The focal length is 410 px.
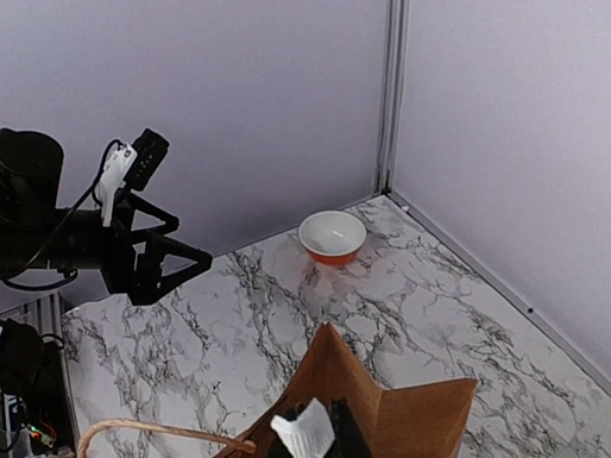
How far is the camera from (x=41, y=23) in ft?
1.437

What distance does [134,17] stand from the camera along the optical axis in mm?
503

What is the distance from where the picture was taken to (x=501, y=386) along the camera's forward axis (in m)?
0.525

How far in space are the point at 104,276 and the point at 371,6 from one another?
637 mm

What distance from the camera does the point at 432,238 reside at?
2.551ft

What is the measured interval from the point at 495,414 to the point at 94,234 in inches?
21.39

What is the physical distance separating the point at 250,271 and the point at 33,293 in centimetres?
42.2

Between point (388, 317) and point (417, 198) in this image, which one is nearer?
point (388, 317)

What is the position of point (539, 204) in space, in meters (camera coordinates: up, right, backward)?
(0.037, 0.368, -0.574)

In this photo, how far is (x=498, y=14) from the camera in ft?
1.686

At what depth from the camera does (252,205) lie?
0.803m

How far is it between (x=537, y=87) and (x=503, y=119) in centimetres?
8.8

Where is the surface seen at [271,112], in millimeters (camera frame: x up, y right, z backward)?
(207, -61, -708)

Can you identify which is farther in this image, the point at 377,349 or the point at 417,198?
the point at 417,198

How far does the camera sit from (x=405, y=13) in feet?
2.242

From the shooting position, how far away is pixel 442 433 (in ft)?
0.783

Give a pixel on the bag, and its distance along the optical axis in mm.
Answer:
(416, 432), 247 mm

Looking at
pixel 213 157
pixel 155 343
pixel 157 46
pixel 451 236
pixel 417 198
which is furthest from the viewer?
pixel 417 198
